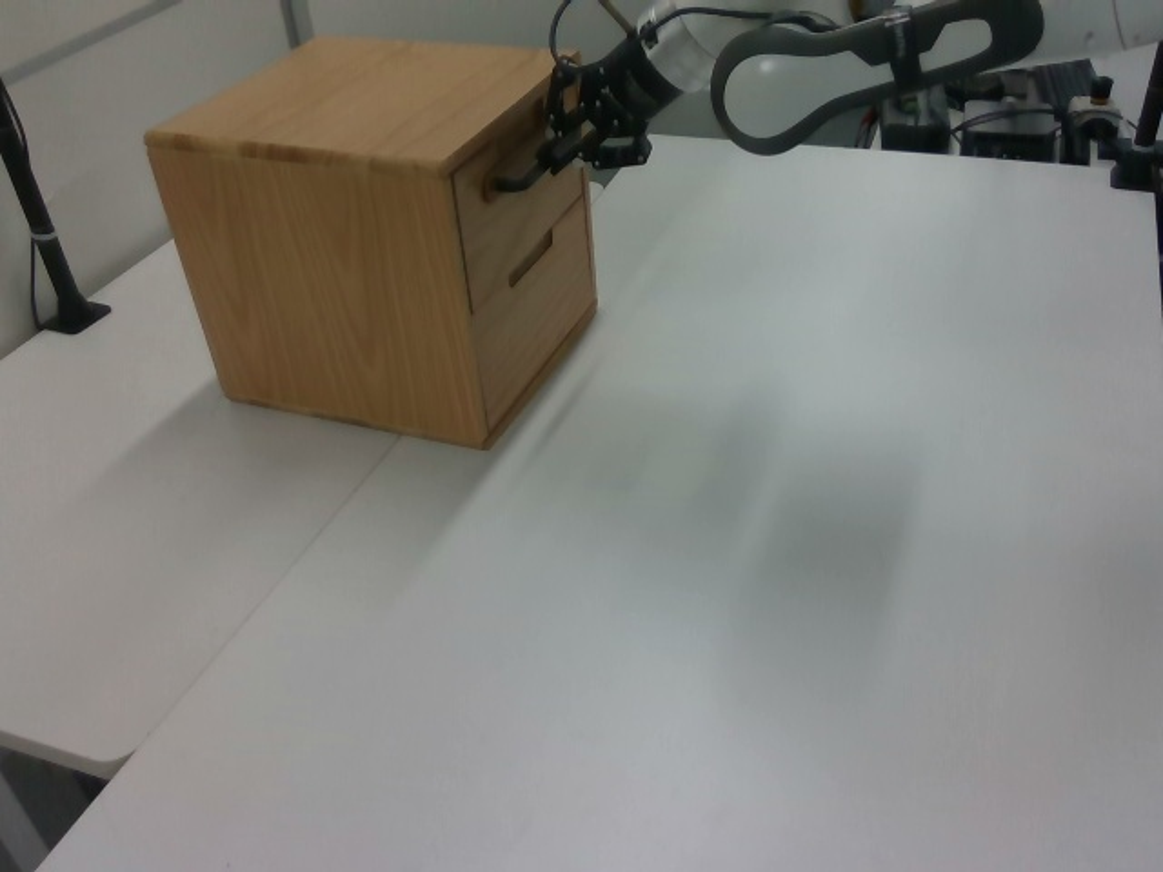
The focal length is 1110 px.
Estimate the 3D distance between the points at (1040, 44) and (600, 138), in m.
0.430
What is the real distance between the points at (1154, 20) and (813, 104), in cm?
25.3
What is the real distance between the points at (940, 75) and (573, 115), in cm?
38.2
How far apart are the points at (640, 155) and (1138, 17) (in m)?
0.466
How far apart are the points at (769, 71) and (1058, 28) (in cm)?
21.6
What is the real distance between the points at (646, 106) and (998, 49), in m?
0.339
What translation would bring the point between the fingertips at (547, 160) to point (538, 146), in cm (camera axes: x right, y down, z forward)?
-0.9, -1.1, -1.7
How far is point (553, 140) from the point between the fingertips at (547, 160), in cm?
3.4
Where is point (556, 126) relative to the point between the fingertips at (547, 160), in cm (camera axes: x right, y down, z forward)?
1.1, -2.5, -4.3
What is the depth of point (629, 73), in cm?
104.3
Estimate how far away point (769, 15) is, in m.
0.966
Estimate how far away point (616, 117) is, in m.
1.097
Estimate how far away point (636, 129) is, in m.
1.108
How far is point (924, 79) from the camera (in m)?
0.863
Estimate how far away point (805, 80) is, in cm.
88.7
